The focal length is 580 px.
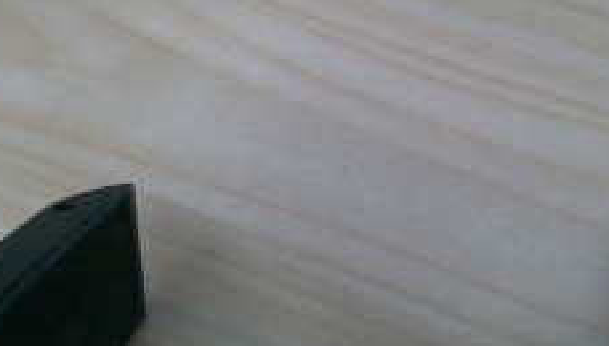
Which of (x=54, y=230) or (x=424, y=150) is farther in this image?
(x=424, y=150)

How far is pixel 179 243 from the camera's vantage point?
0.362 ft

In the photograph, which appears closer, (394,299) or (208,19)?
(394,299)

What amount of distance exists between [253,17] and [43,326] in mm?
86

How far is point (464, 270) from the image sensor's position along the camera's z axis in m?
0.104

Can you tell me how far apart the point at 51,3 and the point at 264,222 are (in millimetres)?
74

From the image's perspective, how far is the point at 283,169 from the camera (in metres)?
0.115

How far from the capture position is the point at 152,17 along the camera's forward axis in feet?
0.436

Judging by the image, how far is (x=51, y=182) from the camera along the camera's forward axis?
0.117 metres

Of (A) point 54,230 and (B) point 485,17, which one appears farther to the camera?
(B) point 485,17

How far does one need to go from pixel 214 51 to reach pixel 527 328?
0.085m

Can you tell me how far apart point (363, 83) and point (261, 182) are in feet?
0.099

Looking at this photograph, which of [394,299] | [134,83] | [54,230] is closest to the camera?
[54,230]

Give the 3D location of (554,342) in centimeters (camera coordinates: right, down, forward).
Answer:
(4.3, 2.9, 9.7)

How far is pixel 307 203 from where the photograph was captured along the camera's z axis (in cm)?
11.2

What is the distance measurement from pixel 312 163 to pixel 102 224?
1.92 inches

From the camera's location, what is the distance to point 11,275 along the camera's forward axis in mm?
62

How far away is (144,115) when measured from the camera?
0.122m

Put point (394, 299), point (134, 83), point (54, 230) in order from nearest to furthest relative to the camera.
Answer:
point (54, 230), point (394, 299), point (134, 83)

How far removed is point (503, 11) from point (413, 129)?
38 mm

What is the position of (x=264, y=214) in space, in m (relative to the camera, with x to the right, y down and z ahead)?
(-0.007, 0.008, 0.111)

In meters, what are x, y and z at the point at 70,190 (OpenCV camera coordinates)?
(-0.045, 0.003, 0.116)

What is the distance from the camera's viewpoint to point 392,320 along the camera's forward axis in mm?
101
